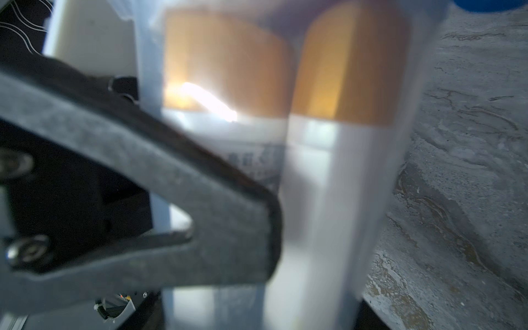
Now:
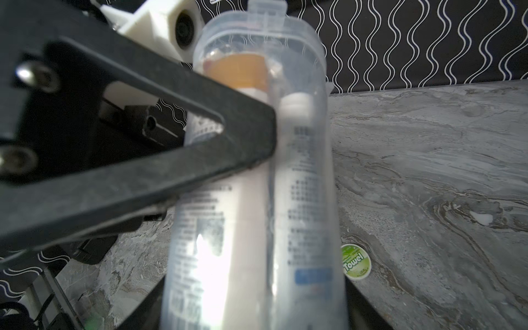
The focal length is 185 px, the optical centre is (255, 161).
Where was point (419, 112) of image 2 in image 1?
out of view
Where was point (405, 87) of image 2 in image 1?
out of view
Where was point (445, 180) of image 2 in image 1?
out of view
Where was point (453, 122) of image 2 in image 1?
out of view
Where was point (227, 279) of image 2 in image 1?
out of view
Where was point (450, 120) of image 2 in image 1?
out of view
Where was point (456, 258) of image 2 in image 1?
out of view
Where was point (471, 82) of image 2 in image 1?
out of view
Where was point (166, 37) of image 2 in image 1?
out of view
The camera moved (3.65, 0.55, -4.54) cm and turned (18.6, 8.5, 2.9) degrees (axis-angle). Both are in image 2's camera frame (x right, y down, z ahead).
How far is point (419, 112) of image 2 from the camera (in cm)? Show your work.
In image 1: out of view, so can't triangulate
Depth by eye ≈ 41.1 cm
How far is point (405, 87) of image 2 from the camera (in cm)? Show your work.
In image 1: out of view, so can't triangulate
Depth by eye ≈ 47.6 cm
